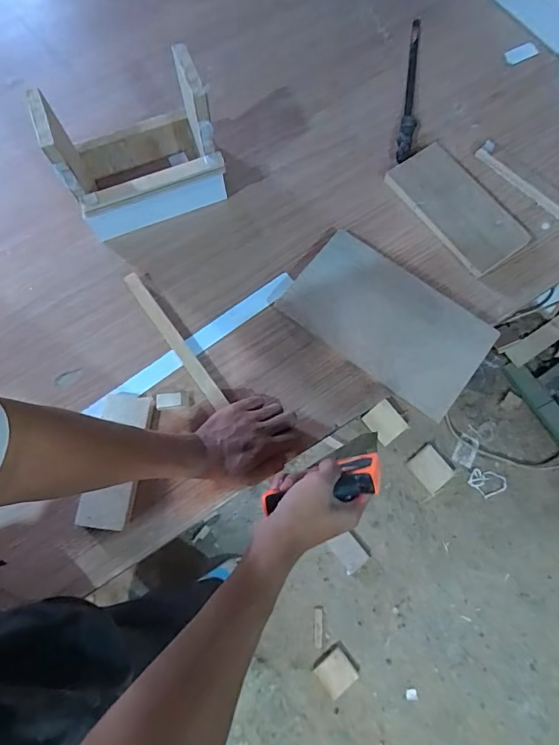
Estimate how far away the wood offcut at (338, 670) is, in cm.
117.9
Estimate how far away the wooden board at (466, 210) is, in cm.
65.3
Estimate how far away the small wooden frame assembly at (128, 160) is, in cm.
63.0
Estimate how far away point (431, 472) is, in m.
1.298
